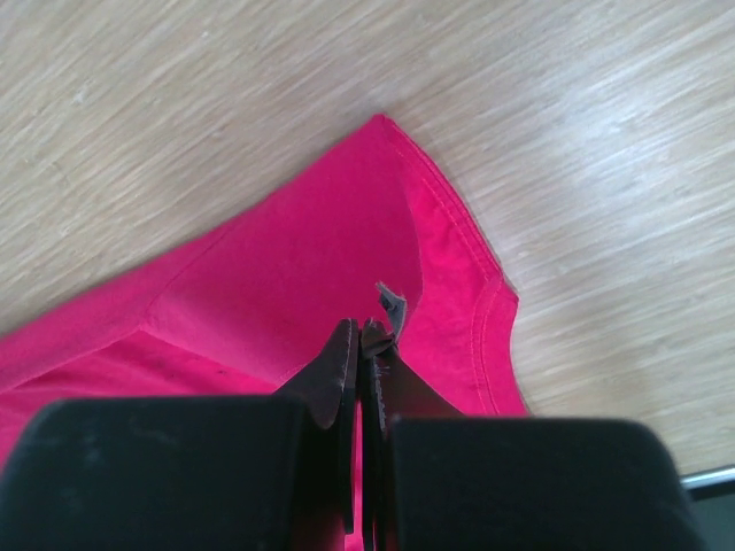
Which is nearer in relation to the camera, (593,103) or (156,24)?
(593,103)

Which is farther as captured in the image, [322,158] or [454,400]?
[454,400]

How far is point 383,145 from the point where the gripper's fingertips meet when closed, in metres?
0.155

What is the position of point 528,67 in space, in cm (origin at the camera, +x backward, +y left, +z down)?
(-24.2, -8.7, -11.3)

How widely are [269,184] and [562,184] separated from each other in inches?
7.16

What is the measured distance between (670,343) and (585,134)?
0.488ft

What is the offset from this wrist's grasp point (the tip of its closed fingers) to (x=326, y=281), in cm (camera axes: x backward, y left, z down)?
(-16.9, 2.7, -1.3)

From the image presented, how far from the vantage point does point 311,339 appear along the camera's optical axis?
13.28 inches

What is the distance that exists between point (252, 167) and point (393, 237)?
10.3 centimetres

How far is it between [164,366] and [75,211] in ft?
0.461

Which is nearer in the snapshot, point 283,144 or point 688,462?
point 283,144

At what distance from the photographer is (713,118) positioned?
0.236 metres

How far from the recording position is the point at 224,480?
3.1cm

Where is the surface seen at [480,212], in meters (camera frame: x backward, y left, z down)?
(-0.278, -0.069, -0.038)

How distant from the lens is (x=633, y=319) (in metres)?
0.286

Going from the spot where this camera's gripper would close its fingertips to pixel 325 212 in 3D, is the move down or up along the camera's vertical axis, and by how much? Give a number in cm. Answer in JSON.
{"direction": "up", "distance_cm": 5.9}

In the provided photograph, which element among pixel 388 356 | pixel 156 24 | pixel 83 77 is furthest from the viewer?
pixel 83 77

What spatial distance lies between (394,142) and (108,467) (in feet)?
0.845

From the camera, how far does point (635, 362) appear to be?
298 millimetres

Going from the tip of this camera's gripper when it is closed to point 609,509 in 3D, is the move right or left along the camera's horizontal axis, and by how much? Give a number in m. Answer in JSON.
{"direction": "right", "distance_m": 0.019}

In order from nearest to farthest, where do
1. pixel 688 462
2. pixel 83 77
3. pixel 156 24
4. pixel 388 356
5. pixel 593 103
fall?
pixel 388 356
pixel 593 103
pixel 156 24
pixel 83 77
pixel 688 462

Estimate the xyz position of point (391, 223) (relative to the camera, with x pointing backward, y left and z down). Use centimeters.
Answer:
(-29.3, -1.4, -3.4)

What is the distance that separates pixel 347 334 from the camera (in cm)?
12.7

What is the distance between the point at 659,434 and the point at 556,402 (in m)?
0.075

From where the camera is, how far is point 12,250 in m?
0.357

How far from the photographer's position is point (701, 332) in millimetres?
282

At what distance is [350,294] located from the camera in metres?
0.318
